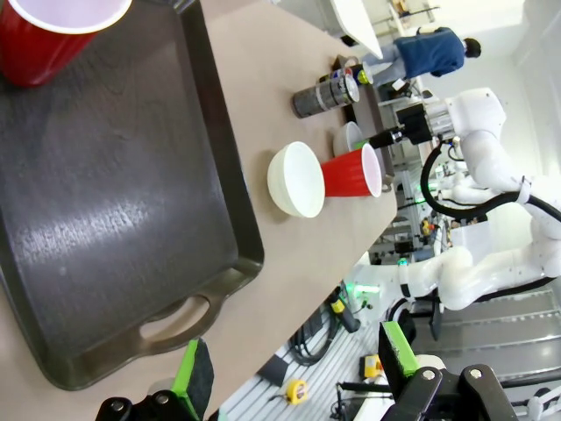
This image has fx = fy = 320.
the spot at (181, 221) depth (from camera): 13.2in
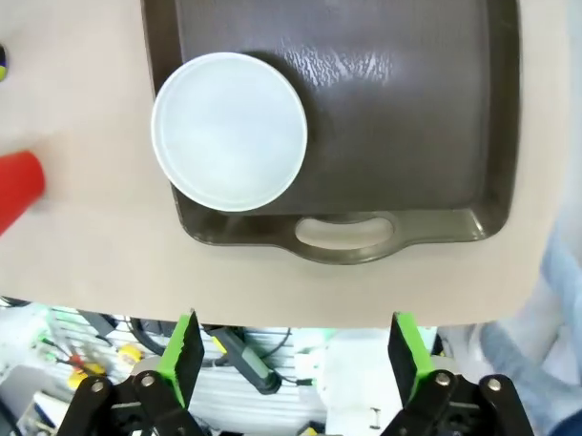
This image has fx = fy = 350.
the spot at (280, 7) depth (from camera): 9.1in
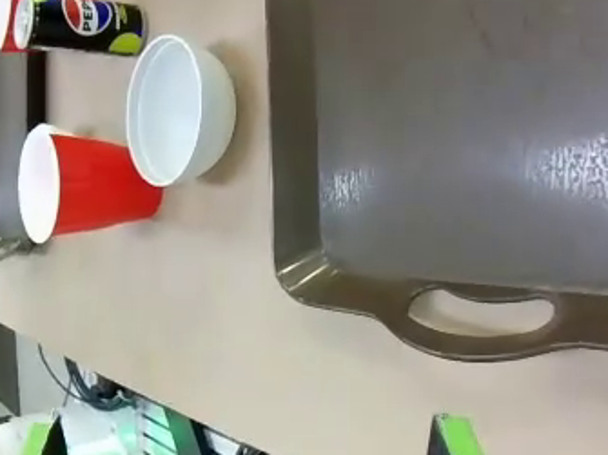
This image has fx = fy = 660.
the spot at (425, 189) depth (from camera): 14.0in
